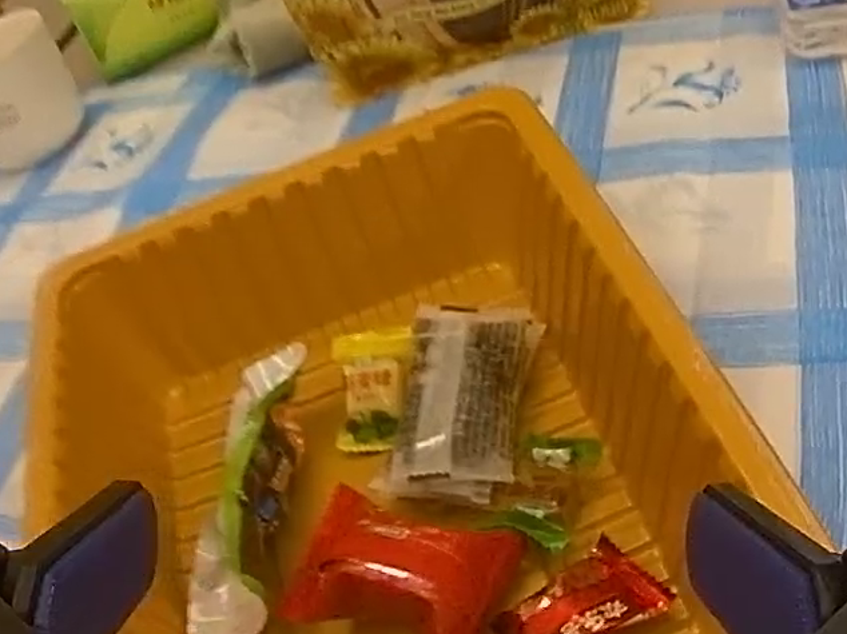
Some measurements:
Which word wrongly describes where the dark seed bar is relative to the pale green pouch, left or right?
left

After rotating the image 180 degrees, does the dark seed bar appear to the left of the pale green pouch?
yes

